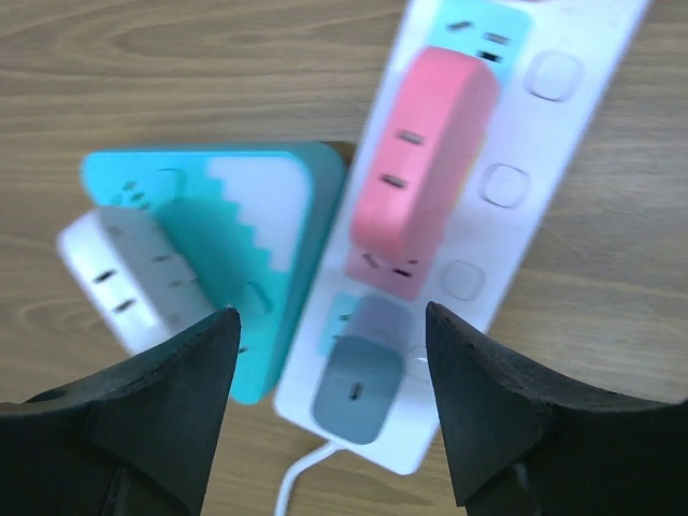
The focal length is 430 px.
Question: In a Ken Burns effect going from the plug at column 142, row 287 to the power strip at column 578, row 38, does the view drift left or right?
Answer: right

Question: The plug would vanish from the frame earliest under a pan in which direction, left or right?
Answer: right

Question: Should the gripper head right in the camera's view if it wants to get sideways closer to the power strip?
Answer: yes

